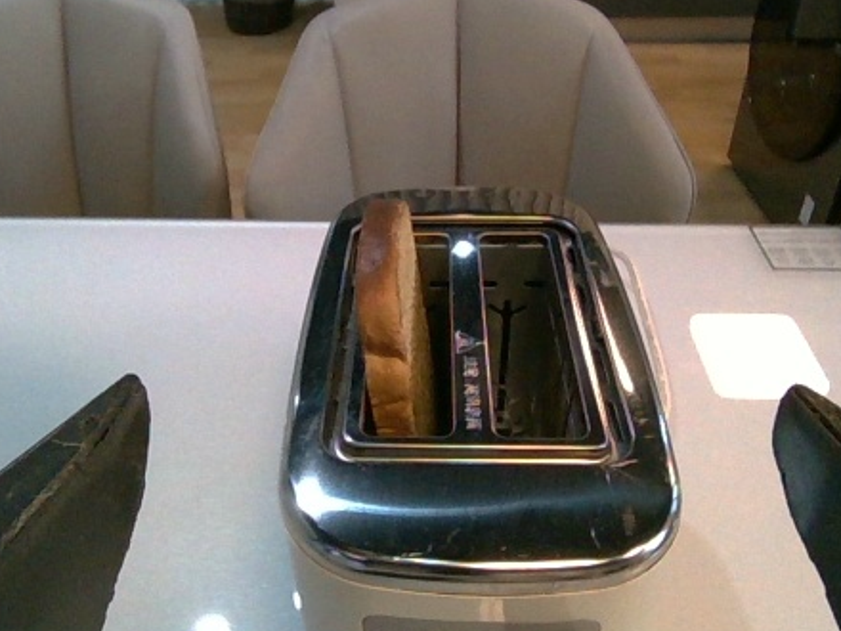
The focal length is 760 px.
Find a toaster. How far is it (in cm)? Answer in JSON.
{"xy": [471, 553], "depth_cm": 25.7}
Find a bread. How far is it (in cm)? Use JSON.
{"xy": [390, 314], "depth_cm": 31.3}
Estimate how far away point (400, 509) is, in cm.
26.9
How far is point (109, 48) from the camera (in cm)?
93.3
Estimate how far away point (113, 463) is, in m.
0.087
